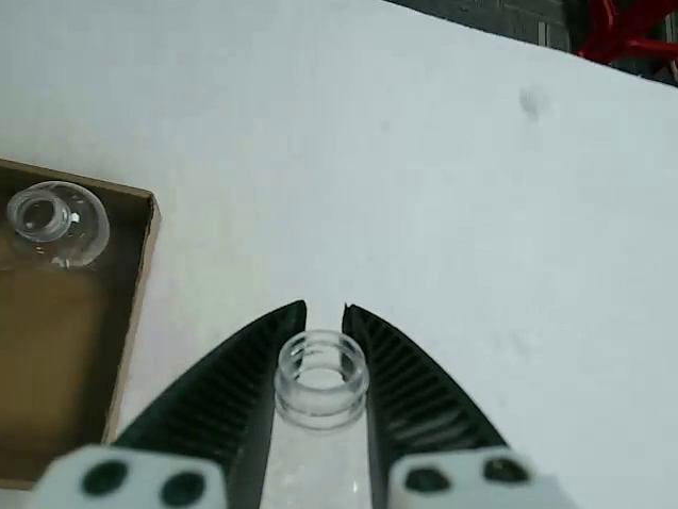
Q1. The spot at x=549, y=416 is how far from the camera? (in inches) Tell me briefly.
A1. Close to 13.7 inches.

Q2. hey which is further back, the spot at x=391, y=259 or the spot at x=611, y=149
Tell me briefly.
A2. The spot at x=611, y=149 is more distant.

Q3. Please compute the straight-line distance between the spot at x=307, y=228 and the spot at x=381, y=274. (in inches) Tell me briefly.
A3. About 2.4 inches apart.

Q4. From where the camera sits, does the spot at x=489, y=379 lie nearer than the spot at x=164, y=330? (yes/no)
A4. no

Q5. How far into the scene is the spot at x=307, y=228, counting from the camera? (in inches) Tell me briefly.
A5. 12.9 inches or so.

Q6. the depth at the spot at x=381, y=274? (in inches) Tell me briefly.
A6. Somewhere near 13.2 inches.

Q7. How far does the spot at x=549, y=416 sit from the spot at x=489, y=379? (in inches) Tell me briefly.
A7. About 2.1 inches, straight-line.

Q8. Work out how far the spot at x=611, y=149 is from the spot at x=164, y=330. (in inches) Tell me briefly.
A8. About 15.0 inches, straight-line.

